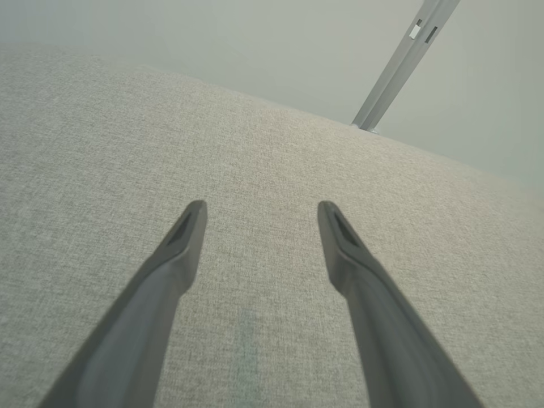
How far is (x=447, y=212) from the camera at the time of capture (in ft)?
0.957

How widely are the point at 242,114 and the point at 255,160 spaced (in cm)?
8.5

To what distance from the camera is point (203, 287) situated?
15.4 cm

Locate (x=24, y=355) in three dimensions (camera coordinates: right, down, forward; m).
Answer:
(-0.106, 0.066, 0.109)

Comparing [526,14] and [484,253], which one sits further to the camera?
[526,14]

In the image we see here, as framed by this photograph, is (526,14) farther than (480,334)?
Yes

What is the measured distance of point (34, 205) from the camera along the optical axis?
0.151 meters

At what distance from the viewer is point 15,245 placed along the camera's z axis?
5.28 inches

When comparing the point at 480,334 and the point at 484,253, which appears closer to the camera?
the point at 480,334

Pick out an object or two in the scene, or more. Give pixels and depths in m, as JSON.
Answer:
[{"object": "grey metal post", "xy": [400, 62], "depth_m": 0.628}]

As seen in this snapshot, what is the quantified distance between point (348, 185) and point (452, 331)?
137mm

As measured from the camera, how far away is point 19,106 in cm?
20.3

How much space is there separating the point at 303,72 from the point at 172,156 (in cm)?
52.3

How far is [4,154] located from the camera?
16.7 centimetres

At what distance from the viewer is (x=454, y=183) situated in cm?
35.9

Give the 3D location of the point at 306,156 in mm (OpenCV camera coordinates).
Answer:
(36, -49, 280)

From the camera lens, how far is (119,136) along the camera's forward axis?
21.2 cm

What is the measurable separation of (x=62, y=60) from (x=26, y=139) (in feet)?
0.509
